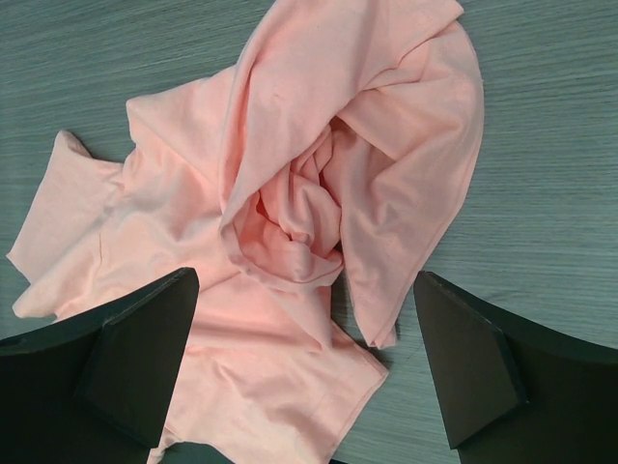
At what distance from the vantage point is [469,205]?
9.82 inches

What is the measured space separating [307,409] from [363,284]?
0.129 meters

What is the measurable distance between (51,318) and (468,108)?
0.471m

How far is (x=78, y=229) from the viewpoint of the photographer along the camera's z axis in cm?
39.1

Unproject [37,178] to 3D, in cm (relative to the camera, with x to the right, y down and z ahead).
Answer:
(-30.1, -5.8, 41.1)

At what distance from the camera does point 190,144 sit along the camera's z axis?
0.307 m

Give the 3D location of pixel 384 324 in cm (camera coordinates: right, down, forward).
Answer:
(5.0, 6.3, 25.7)

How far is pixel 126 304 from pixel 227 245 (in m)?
0.150

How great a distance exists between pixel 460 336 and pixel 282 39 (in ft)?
0.715

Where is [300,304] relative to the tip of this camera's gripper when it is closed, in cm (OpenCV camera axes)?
(-0.4, 3.0, 10.1)

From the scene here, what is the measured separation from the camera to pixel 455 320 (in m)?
0.108

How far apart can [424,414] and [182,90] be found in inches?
12.39

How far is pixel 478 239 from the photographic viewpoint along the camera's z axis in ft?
0.818

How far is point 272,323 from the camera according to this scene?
297 millimetres

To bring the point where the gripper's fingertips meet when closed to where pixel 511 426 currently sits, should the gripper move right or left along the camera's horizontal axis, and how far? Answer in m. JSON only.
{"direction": "right", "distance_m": 0.044}

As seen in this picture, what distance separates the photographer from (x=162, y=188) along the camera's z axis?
0.338 metres

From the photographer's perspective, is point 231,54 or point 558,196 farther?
point 231,54

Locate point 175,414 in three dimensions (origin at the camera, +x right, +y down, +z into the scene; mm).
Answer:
(-126, 170, 350)

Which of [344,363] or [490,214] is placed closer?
[490,214]

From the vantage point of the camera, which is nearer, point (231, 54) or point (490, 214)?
point (490, 214)

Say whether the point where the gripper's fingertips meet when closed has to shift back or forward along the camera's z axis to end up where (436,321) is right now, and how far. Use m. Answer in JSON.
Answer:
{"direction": "back", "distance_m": 0.027}

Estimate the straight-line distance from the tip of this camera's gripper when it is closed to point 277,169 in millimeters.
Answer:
101

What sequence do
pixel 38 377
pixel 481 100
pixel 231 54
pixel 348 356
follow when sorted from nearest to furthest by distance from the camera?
pixel 38 377 < pixel 481 100 < pixel 348 356 < pixel 231 54

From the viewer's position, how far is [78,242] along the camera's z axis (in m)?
0.367

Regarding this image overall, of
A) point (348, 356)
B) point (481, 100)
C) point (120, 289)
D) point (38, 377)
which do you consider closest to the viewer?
point (38, 377)

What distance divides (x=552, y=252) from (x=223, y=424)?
300mm

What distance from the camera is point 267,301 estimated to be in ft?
0.972
